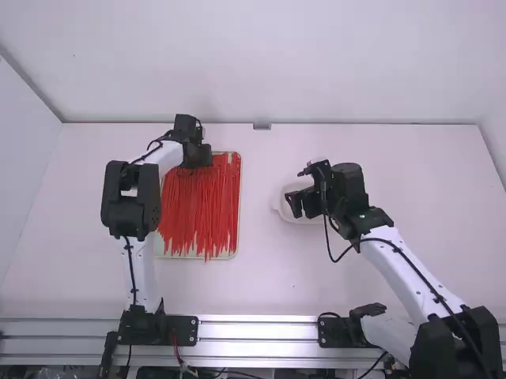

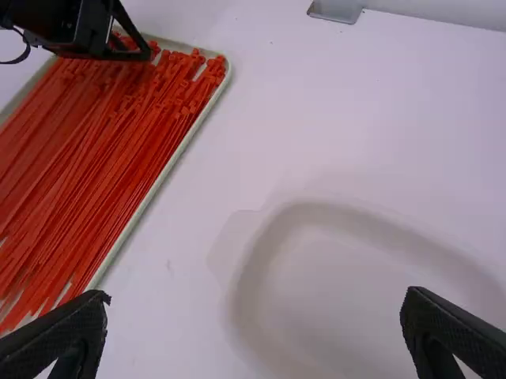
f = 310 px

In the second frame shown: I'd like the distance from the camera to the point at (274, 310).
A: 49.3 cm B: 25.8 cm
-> B
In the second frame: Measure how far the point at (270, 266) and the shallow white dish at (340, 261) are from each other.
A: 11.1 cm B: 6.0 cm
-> B
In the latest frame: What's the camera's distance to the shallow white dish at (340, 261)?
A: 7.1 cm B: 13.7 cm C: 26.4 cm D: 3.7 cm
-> C
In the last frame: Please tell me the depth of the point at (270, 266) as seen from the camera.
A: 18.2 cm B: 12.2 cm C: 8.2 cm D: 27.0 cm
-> D
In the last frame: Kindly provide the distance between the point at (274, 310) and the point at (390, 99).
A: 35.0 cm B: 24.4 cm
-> B
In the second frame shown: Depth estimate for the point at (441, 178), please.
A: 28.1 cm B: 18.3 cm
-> A
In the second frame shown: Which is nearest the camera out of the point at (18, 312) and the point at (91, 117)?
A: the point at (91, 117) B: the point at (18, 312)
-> B
